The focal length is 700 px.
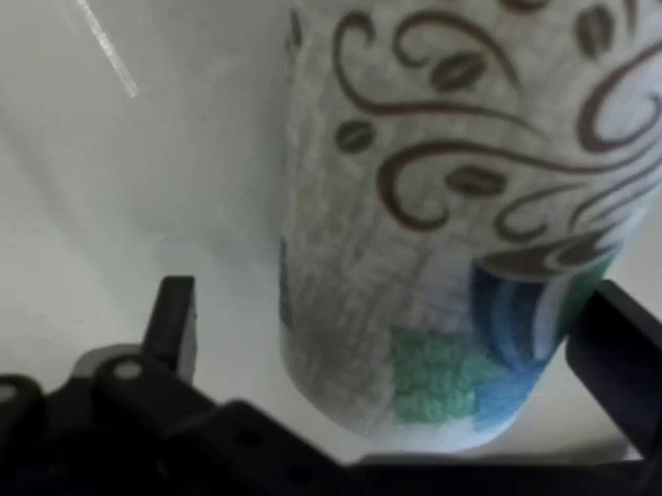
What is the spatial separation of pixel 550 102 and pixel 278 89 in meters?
0.088

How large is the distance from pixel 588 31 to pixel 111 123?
4.86 inches

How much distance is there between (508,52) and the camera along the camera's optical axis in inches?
3.87

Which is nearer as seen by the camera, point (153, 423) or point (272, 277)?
point (153, 423)

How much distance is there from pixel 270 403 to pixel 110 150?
0.306 feet

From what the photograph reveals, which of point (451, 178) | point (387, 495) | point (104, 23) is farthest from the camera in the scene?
point (104, 23)

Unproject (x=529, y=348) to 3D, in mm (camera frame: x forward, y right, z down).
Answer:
(139, 37, 19)

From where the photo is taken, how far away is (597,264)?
0.128 metres

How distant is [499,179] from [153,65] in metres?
0.100

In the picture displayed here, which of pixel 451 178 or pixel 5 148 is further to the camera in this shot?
pixel 5 148

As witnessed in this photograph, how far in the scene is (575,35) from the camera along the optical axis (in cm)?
9.5

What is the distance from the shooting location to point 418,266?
0.412ft

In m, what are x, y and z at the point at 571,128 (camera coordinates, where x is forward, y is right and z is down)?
(0.105, 0.034, -0.017)

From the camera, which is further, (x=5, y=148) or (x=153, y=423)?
(x=5, y=148)

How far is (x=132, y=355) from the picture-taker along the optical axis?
116 millimetres

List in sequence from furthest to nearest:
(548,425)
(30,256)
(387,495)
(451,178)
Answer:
(548,425), (30,256), (451,178), (387,495)

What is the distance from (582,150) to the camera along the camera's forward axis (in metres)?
0.107

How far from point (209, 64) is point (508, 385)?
0.336ft

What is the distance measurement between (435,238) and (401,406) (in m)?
0.044

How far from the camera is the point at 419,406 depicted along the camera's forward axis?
0.482 feet

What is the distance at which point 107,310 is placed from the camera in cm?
20.4

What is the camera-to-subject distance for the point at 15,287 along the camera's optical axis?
0.200m

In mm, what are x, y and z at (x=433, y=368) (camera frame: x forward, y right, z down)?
(140, 20, 24)
